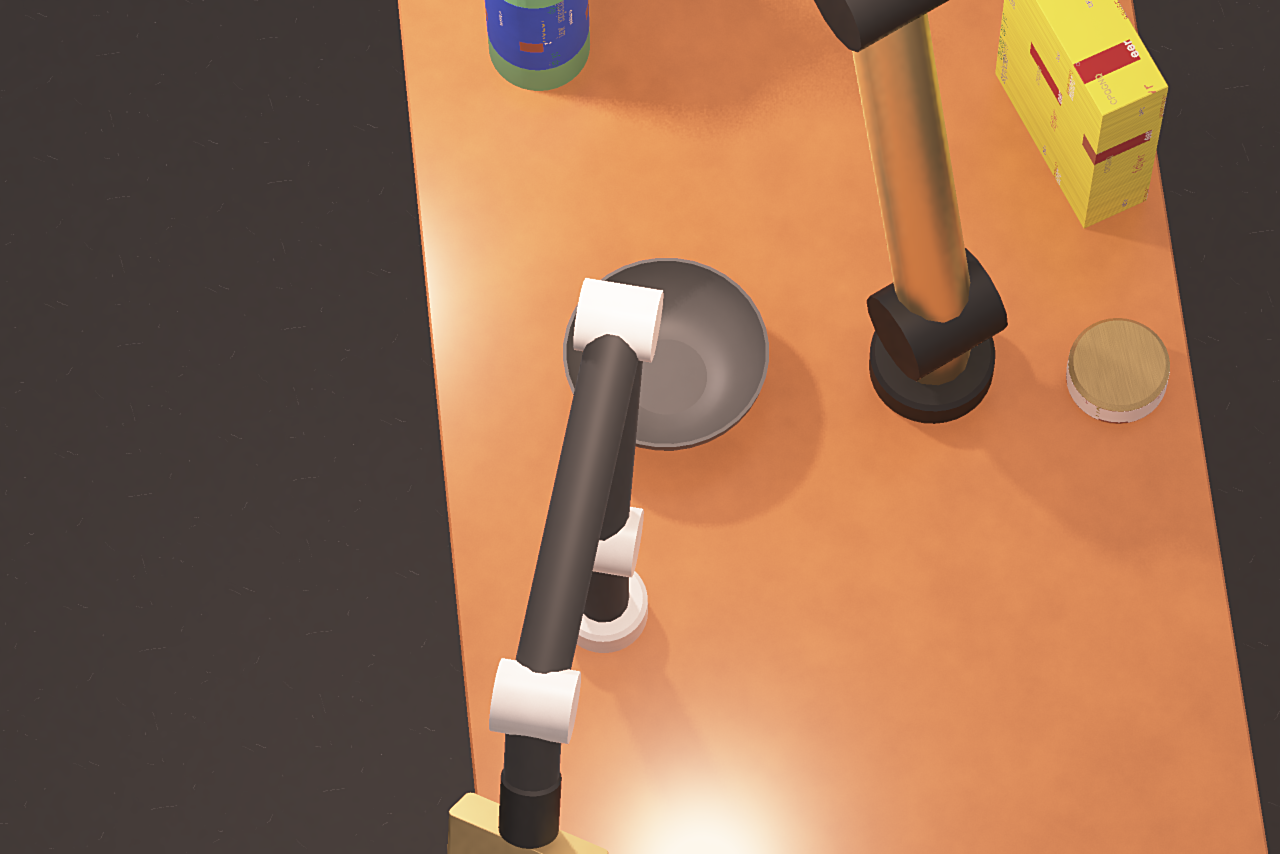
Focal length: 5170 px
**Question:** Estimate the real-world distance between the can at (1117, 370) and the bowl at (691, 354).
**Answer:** Approx. 1.2 feet.

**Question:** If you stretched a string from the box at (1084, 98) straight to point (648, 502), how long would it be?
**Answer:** Approx. 1.6 feet.

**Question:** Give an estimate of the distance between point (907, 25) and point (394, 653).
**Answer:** Approx. 5.0 feet.

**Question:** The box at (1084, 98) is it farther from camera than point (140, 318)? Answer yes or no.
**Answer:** No.

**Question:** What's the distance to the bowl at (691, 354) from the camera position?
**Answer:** Approx. 14.3 feet.

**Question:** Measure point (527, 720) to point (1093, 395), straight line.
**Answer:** Approx. 2.3 feet.

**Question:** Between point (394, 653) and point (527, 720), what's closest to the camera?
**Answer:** Point (527, 720).

